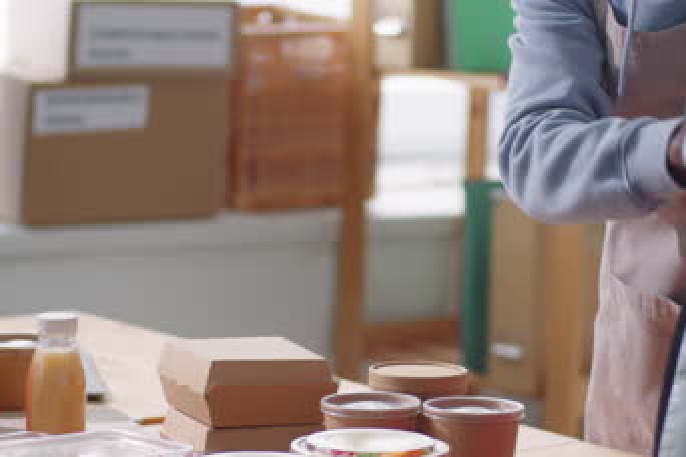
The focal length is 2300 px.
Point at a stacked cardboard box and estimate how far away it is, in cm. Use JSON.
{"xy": [243, 393], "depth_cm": 243.7}
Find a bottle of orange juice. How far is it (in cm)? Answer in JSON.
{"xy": [57, 377], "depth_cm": 257.8}
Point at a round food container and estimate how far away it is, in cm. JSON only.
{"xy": [376, 451], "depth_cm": 225.9}
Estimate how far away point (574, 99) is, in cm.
271.2
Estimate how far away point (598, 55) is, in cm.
276.7
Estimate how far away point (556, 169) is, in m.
2.655
